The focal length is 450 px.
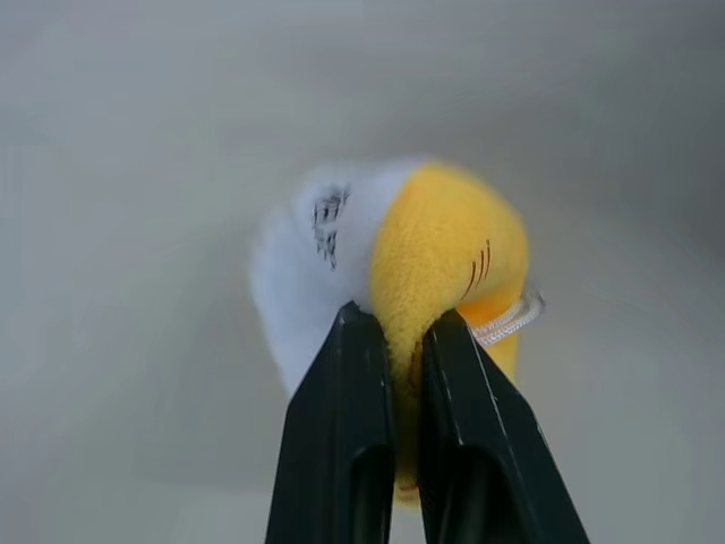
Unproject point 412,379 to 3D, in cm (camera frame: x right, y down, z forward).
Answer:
(0.8, 1.7, 7.1)

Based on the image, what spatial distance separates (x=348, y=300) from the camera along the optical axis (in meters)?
0.083

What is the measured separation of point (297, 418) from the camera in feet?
0.208

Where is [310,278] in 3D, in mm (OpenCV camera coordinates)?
(-12, 1, 104)

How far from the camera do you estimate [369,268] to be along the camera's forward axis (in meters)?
0.080

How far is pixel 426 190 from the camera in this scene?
88 millimetres

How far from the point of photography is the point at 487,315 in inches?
4.05

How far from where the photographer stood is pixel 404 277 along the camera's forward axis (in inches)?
2.99

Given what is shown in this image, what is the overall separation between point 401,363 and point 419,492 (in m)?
0.021

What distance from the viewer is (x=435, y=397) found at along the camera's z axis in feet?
0.210

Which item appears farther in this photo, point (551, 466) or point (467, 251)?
point (467, 251)

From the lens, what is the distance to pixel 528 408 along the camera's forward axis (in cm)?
6.4

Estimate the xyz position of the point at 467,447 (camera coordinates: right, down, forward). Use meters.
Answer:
(0.014, 0.023, 0.059)

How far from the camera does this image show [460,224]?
85mm

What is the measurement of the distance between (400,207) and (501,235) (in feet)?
0.081

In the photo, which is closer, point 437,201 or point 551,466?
point 551,466

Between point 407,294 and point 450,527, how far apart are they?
0.116 feet

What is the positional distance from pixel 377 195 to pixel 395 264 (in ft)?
0.065
